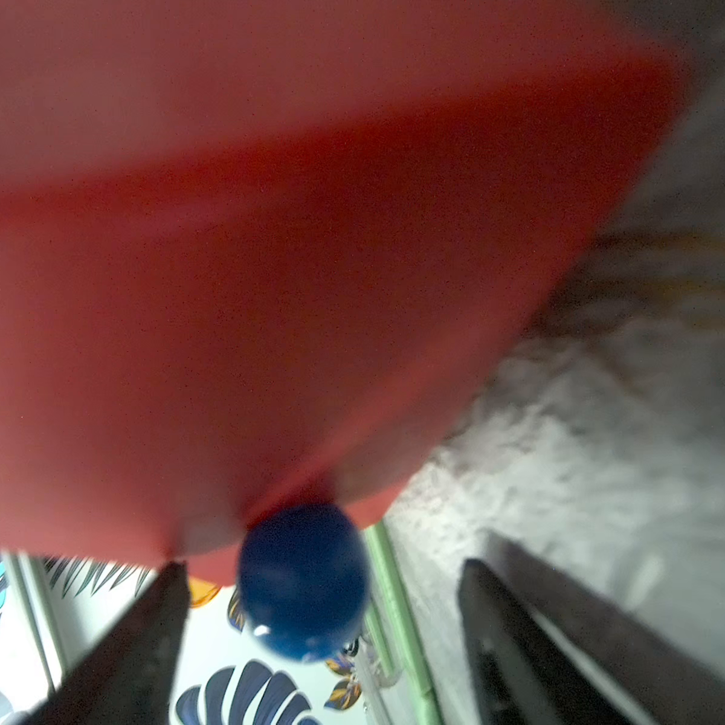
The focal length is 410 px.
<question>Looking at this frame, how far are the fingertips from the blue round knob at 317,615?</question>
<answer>Around 20 mm.</answer>
